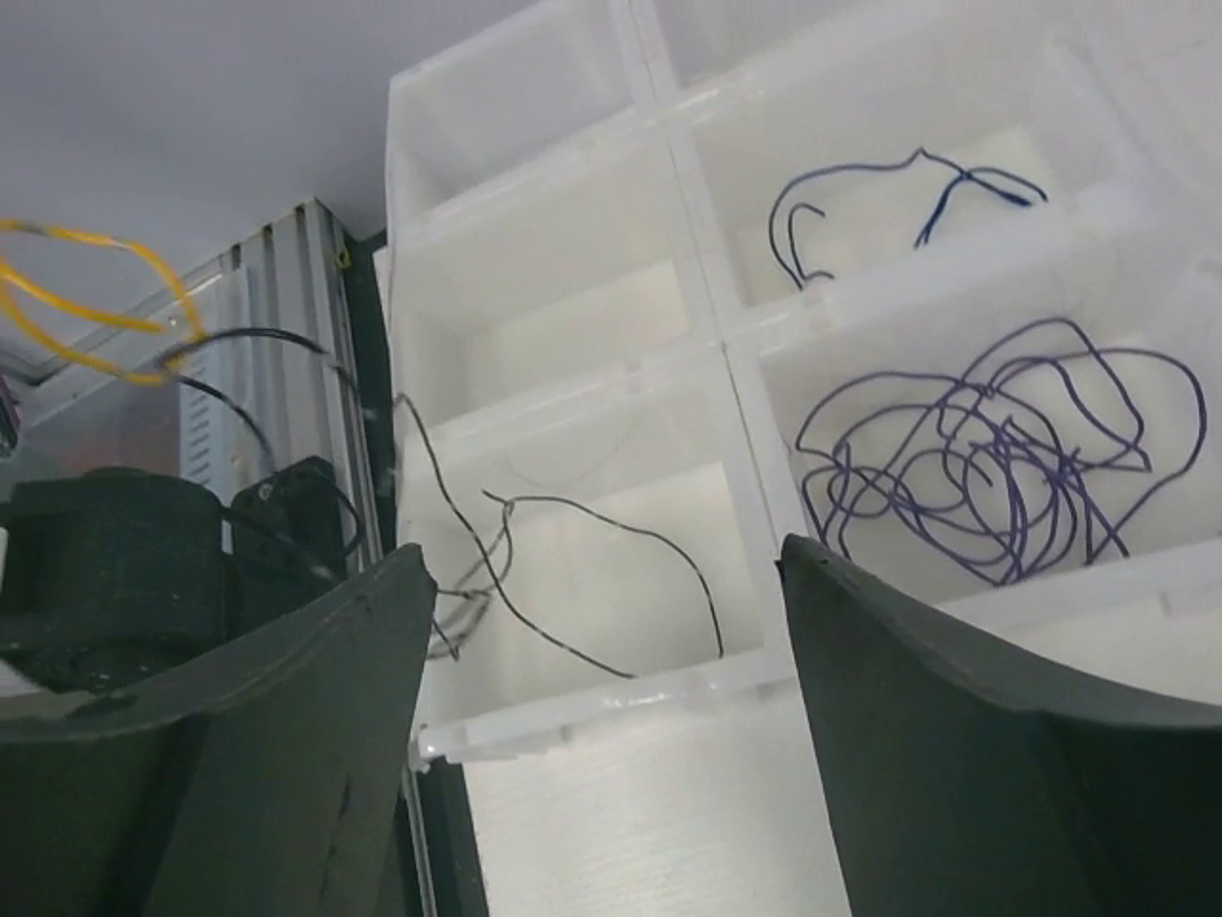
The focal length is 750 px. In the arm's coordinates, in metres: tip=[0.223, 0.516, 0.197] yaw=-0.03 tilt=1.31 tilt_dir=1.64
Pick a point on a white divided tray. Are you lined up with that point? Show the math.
White divided tray: pixel (592, 161)
Where the gripper would land, going straight down: (728, 645)
Error right in the image ≈ -0.047 m
Error up in the image ≈ 0.220 m
Image right, in the arm's axes = (cos(yaw), sin(yaw)) = (cos(-0.03), sin(-0.03)) = (1.000, -0.030)
Image up, in the arm's axes = (-sin(yaw), cos(yaw)) = (0.030, 1.000)
Move = error right × image right + error up × image up = -0.047 × (1.000, -0.030) + 0.220 × (0.030, 1.000) = (-0.040, 0.221) m
Target = tip + move = (0.223, 0.516) + (-0.040, 0.221) = (0.183, 0.737) m
Distance to move = √((-0.040)² + 0.221²) = 0.225 m
Lined up (within 0.02 m)? 0.225 ≥ 0.02, so no
